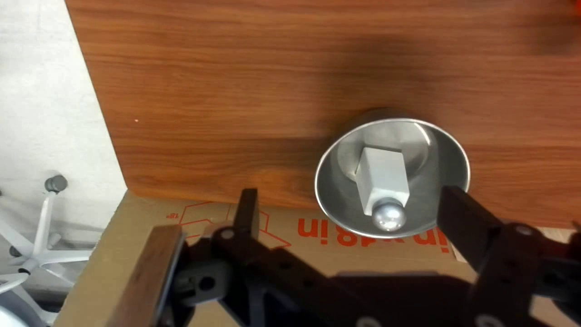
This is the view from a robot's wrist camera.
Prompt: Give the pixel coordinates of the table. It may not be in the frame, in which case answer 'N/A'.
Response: [218, 81]

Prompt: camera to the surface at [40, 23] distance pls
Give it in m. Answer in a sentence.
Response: Its depth is about 1.074 metres.

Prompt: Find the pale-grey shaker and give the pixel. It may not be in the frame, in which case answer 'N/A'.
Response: [382, 182]

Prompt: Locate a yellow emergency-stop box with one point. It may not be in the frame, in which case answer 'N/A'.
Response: N/A

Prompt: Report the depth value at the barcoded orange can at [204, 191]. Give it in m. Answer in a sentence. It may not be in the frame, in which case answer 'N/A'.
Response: N/A

